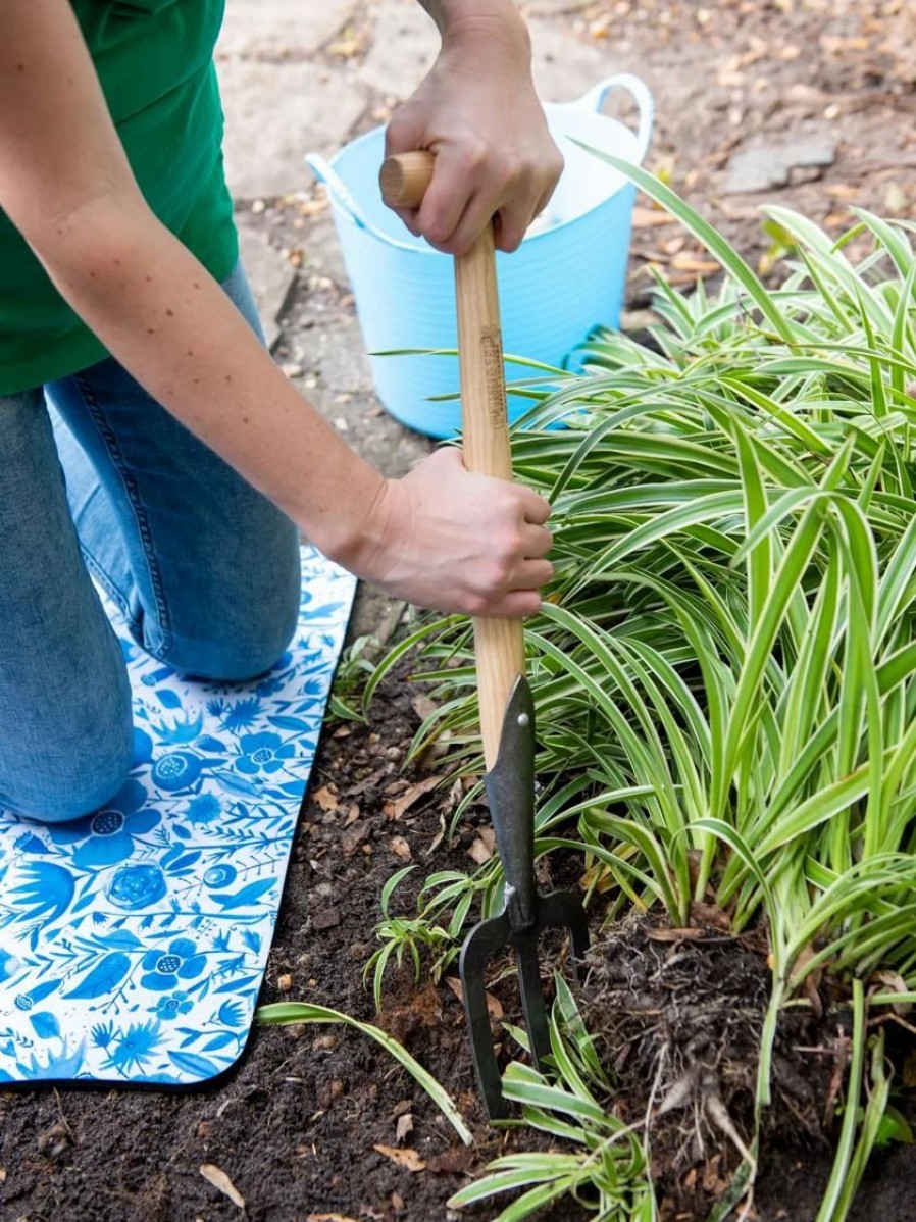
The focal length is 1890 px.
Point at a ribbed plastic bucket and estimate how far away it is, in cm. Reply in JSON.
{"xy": [526, 277], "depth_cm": 173.9}
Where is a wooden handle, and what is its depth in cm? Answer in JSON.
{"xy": [476, 425], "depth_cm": 115.9}
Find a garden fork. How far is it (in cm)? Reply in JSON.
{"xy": [497, 679], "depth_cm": 117.5}
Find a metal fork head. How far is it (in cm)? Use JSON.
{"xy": [526, 976], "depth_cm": 120.1}
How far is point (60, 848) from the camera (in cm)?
150.1
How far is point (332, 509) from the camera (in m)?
1.10
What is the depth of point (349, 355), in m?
2.10
